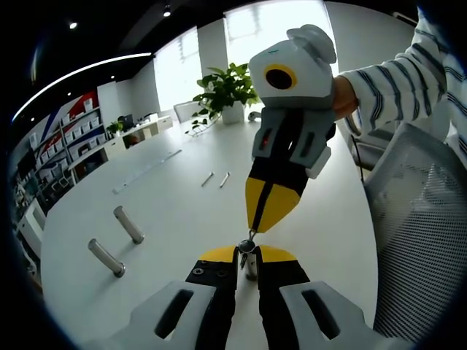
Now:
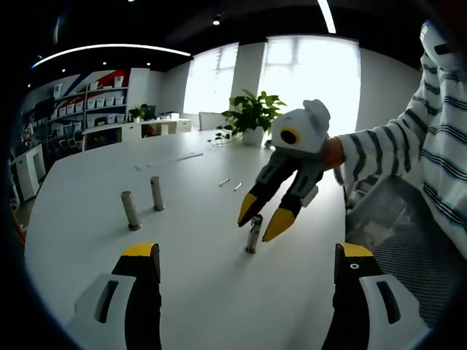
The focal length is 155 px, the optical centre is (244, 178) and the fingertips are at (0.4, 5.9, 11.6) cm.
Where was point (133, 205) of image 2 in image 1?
[105, 251]
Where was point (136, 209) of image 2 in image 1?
[110, 254]
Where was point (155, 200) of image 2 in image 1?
[129, 233]
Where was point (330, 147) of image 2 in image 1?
[339, 88]
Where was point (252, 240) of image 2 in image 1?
[250, 268]
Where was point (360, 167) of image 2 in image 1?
[377, 112]
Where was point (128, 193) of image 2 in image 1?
[94, 242]
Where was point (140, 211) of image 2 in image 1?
[120, 251]
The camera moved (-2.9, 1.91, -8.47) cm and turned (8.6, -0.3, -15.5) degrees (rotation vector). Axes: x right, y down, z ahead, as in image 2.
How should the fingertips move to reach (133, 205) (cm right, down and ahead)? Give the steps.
Match in image 1: (105, 251)
Lens distortion: too large to triangulate
Estimated depth ≈ 19.7 cm
Right of the camera ≈ -17.6 cm
Down from the camera ≈ 4.3 cm
Offset = (right, down, depth) - fingertips = (-17.6, 4.3, 19.7) - (0.4, 5.9, 11.6) = (-18.0, -1.6, 8.1) cm
If I closed now, would that point be between the fingertips? no
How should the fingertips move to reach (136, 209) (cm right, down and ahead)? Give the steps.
Match in image 1: (110, 254)
Lens distortion: too large to triangulate
Estimated depth ≈ 20.4 cm
Right of the camera ≈ -17.8 cm
Down from the camera ≈ 5.1 cm
Offset = (right, down, depth) - fingertips = (-17.8, 5.1, 20.4) - (0.4, 5.9, 11.6) = (-18.2, -0.8, 8.8) cm
If I closed now, would that point be between the fingertips? no
